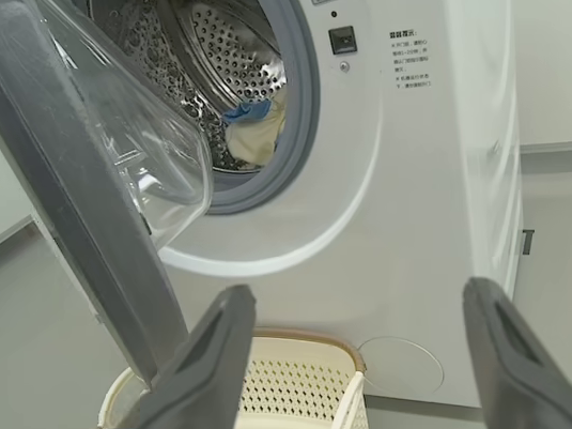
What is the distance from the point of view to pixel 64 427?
0.850m

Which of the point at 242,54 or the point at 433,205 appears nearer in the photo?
the point at 433,205

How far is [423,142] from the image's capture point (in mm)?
444

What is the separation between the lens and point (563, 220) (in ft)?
3.011

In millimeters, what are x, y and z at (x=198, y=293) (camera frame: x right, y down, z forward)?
(-109, 100, 686)

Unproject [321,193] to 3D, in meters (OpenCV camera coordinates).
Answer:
(0.037, -0.022, 0.545)

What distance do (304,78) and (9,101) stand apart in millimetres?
276

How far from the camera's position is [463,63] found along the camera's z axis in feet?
1.353

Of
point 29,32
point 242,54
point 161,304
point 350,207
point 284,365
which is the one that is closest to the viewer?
point 29,32

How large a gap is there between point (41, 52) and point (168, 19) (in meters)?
0.609

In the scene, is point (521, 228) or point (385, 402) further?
point (521, 228)

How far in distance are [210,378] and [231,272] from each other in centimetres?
57.2

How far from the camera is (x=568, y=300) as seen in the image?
74.3cm

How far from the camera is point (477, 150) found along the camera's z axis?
1.531 ft

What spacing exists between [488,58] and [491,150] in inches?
3.76

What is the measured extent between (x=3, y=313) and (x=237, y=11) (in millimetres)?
876

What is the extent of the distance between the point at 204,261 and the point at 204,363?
59.7 centimetres

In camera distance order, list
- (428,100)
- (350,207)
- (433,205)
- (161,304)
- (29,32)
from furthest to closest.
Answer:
(350,207) > (433,205) > (428,100) > (161,304) > (29,32)

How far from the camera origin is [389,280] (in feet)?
1.795

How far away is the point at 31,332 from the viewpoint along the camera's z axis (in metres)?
1.134

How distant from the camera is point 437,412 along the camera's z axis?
644mm

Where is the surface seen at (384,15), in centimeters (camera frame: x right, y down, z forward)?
(7.6, -15.3, 40.3)

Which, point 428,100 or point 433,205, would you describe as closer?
point 428,100
